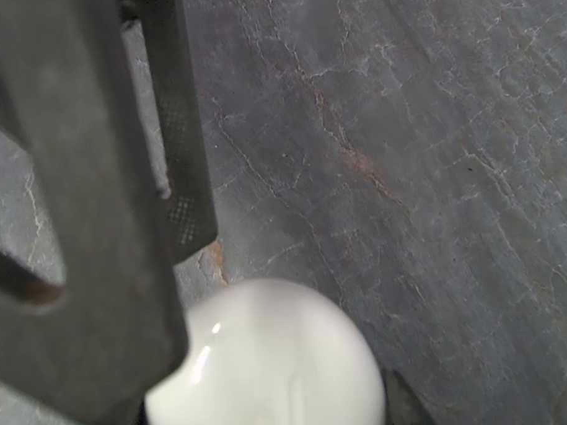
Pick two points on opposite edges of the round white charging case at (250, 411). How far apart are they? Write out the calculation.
True size ≈ 4.7 cm
Opposite edges: (145, 411), (385, 411)
Size in the image = 385 - 145 = 240 px
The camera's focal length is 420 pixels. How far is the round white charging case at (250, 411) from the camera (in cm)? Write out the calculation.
Depth = focal length * true size / size in the image = 420 * 4.7 / 240 = 8.2 cm
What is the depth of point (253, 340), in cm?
8.0
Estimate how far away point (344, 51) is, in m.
0.28
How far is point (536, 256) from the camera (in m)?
0.24
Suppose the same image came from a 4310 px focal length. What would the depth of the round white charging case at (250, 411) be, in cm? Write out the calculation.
Depth = focal length * true size / size in the image = 4310 * 4.7 / 240 = 84.4 cm
